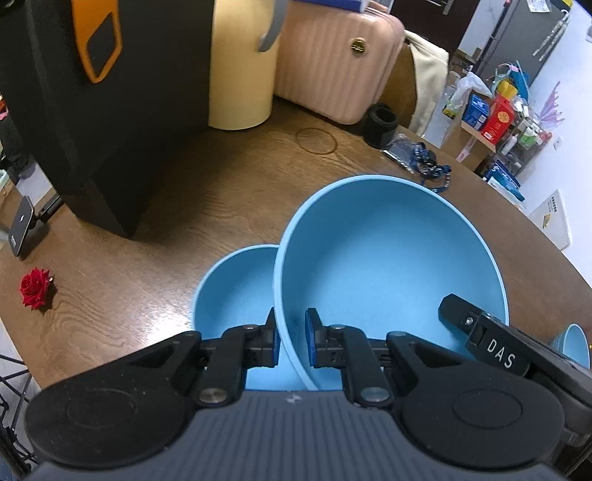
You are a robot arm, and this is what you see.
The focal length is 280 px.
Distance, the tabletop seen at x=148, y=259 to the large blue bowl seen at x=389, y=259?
Just about 296 millimetres.
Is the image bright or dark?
Bright
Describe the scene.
A black gripper reaches over a brown wooden table, with a blue bowl tilted at its jaws and another blue bowl behind it. A red flower lies on the left, and a yellow jug and a pink ribbed case stand towards the back. Boxes and other clutter are visible beyond the table.
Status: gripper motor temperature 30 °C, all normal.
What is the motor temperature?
The gripper motor temperature is 30 °C.
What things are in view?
Blue bowls, a red flower, a yellow jug, a pink case, a black gripper
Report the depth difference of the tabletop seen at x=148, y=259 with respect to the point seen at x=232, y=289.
47 millimetres farther.
